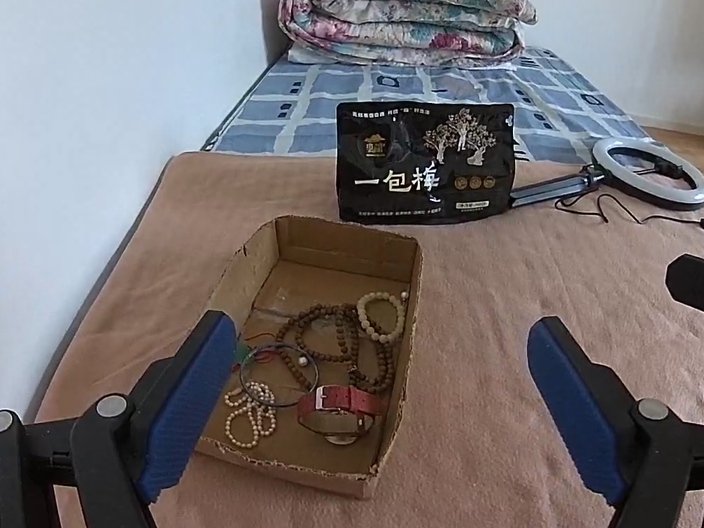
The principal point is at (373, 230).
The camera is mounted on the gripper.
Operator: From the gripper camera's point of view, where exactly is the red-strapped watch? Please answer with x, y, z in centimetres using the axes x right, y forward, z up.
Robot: (-2.5, 27.9, -14.0)
